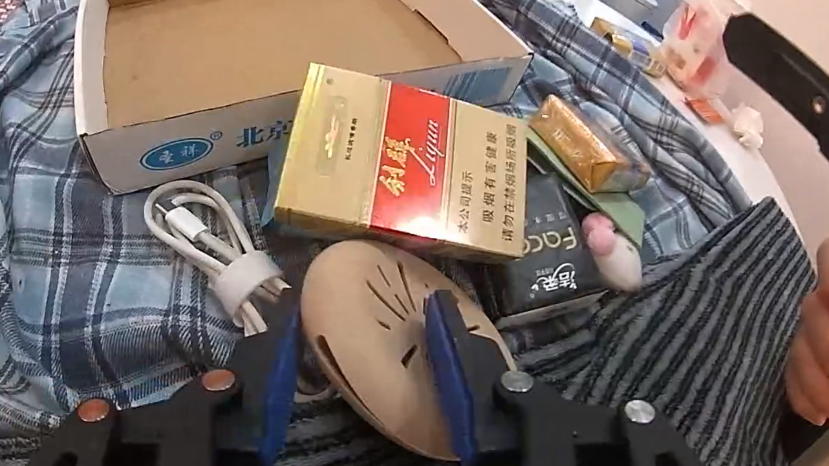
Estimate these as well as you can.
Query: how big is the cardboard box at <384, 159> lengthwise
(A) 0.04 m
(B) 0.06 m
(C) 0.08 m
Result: (C) 0.08 m
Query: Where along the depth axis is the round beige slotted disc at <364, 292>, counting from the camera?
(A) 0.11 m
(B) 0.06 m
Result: (A) 0.11 m
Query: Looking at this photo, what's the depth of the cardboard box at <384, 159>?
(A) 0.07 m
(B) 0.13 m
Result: (B) 0.13 m
